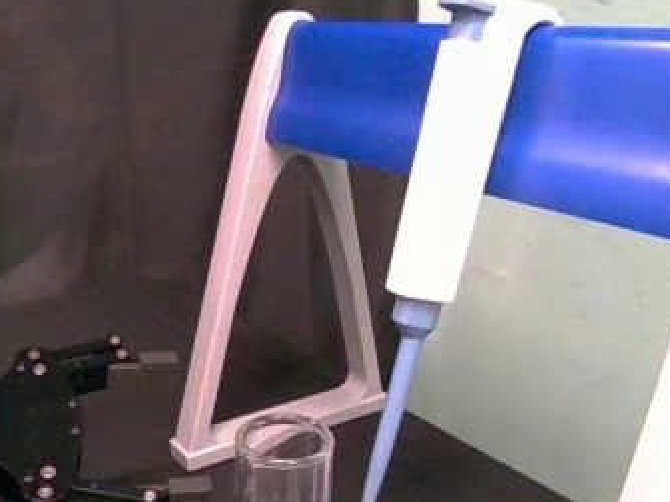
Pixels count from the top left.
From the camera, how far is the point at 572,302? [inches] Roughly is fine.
The camera is 32 inches from the point at 572,302.
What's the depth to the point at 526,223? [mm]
824 millimetres or so.
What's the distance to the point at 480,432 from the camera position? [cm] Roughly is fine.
It's 93 centimetres away.
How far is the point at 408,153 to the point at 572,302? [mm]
I'd say 480 millimetres.
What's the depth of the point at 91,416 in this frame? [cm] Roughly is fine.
The depth is 54 centimetres.
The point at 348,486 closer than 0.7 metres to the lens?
yes
